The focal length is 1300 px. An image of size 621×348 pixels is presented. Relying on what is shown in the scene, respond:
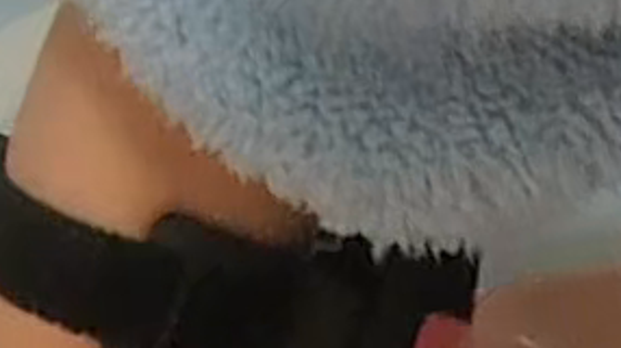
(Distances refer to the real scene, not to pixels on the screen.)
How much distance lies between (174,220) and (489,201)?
6.6 cm

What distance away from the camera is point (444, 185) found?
0.20 m

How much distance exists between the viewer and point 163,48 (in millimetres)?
200

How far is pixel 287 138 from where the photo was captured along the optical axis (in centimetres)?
20.1

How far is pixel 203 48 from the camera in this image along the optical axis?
7.75 inches

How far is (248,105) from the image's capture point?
0.20 m

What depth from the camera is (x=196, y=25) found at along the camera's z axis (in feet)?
0.64

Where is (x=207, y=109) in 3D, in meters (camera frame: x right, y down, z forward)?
(-0.016, -0.010, 0.202)

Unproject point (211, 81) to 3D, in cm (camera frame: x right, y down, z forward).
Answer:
(-1.5, -1.4, 20.0)

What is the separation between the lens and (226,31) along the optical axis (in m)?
0.19

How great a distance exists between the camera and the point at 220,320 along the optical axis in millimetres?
246

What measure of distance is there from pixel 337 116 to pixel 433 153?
0.02 metres

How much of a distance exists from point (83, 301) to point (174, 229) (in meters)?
0.02

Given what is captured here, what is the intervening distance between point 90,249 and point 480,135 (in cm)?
8.1

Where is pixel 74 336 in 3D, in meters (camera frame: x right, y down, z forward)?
(-0.044, 0.030, 0.242)

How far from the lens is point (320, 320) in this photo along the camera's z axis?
0.840 feet

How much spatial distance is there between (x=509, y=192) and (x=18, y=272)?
0.10m
